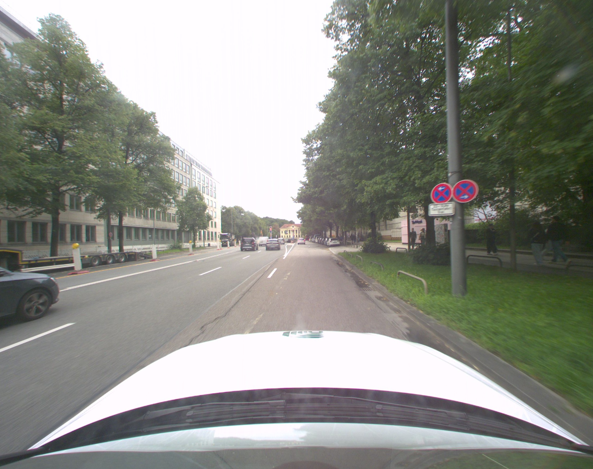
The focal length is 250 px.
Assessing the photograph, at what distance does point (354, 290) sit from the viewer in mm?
7277

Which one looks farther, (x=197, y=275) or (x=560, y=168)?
(x=197, y=275)

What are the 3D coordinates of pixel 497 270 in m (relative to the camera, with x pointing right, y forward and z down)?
(6.56, 8.00, 1.16)

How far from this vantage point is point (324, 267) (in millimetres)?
12621

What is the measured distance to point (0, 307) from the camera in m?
4.27

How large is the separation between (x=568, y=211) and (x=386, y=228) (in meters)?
45.7

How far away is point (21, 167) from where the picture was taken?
12317mm

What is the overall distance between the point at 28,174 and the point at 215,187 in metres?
64.4

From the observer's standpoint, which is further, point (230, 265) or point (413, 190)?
point (230, 265)

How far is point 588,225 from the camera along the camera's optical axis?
1319 cm

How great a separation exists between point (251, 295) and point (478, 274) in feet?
22.3

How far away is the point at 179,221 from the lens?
46838 mm

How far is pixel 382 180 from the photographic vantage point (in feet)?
28.7

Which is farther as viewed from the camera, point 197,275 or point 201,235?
point 201,235

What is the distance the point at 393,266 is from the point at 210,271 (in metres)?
8.23

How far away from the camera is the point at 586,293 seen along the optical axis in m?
4.57

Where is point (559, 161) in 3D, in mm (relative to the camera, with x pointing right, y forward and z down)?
(4004, 3750, -1095)

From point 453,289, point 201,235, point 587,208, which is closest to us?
point 453,289

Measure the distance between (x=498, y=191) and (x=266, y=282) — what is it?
7583 millimetres

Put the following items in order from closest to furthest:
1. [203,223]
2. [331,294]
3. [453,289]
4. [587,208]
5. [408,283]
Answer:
1. [453,289]
2. [408,283]
3. [331,294]
4. [587,208]
5. [203,223]

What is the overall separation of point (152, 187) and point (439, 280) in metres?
27.0

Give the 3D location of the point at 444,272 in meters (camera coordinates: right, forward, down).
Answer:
(4.86, 8.07, 1.24)

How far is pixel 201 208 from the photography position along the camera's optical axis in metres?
45.2
